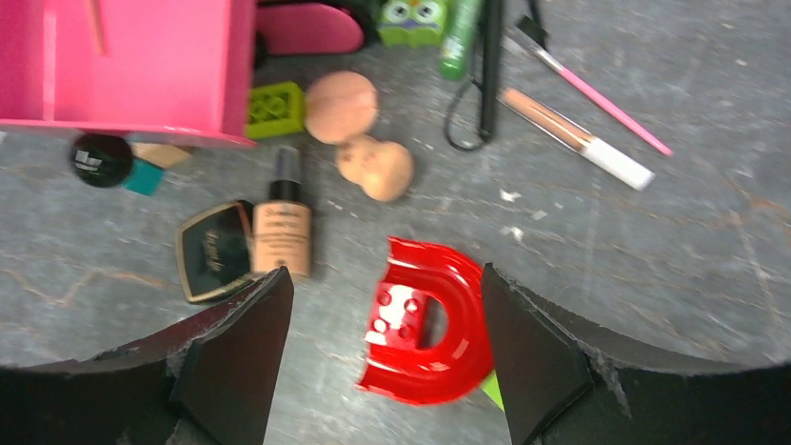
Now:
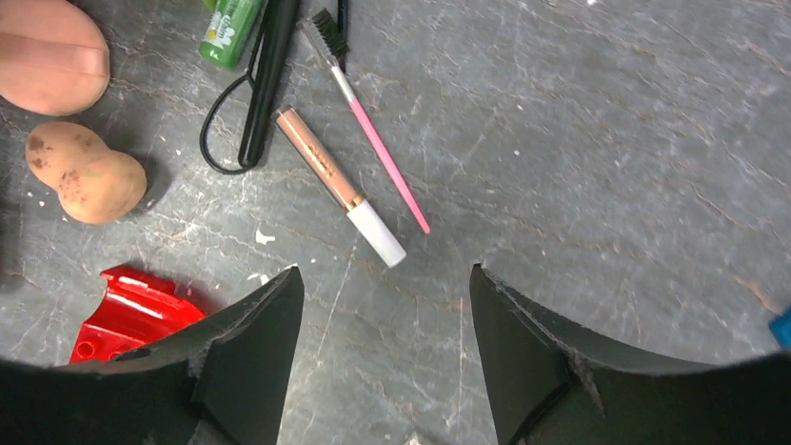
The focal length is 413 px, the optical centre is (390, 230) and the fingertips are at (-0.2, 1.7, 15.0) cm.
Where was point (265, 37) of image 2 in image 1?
[484, 44]
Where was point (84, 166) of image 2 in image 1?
[377, 148]
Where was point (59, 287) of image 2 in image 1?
[353, 268]
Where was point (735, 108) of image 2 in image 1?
out of view
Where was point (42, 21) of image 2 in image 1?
[339, 85]
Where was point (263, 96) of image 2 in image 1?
[489, 86]
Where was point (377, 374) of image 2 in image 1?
[660, 310]
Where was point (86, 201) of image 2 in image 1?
[381, 172]
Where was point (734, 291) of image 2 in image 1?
out of view
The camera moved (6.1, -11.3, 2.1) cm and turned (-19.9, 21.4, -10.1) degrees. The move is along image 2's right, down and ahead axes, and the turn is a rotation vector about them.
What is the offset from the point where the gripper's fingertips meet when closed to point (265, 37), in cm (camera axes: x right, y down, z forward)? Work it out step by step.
In image 1: (484, 44)
Lens distortion: small
Without the rotation = (484, 44) rotated by (19.9, -21.4, 10.1) degrees = (384, -148)
Parallax in y = -148 - 37 = -185 px
Pixels from centre = -148 - 230 = -378 px
Depth = (focal length * move down - pixels from centre * move ahead) / parallax = (413 * (-11.3) - (-378) * 2.1) / (-185) = (-4666.9 - (-793.8)) / (-185) = -3873.1 / (-185) = 20.9 cm
Right of the camera = (x - centre x) * depth / focal length = (265 - 390) * 20.9 / 413 = -6.3 cm
Down from the camera = (y - centre y) * depth / focal length = (37 - 230) * 20.9 / 413 = -9.8 cm
Offset = (right, down, depth) - fingertips = (-6.3, -9.8, 20.9) - (-0.2, 1.7, 15.0) = (-6.1, -11.5, 5.9) cm
Between the fingers? no
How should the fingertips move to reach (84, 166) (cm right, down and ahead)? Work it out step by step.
In image 1: (377, 148)
Lens distortion: small
Without the rotation = (377, 148) rotated by (19.9, -21.4, 10.1) degrees = (231, -53)
Parallax in y = -53 - 166 = -219 px
Pixels from centre = -53 - 230 = -283 px
Depth = (focal length * move down - pixels from centre * move ahead) / parallax = (413 * (-11.3) - (-283) * 2.1) / (-219) = (-4666.9 - (-594.3)) / (-219) = -4072.6 / (-219) = 18.6 cm
Right of the camera: about -14.0 cm
Down from the camera: about -2.9 cm
Offset = (right, down, depth) - fingertips = (-14.0, -2.9, 18.6) - (-0.2, 1.7, 15.0) = (-13.8, -4.6, 3.6) cm
Between the fingers? no
